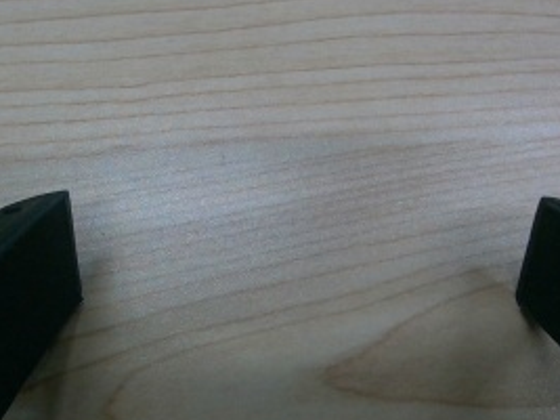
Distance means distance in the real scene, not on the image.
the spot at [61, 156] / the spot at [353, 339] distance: 8.0 centimetres.
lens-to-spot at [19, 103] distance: 11.3 centimetres.
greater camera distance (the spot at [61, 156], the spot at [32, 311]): The spot at [61, 156].
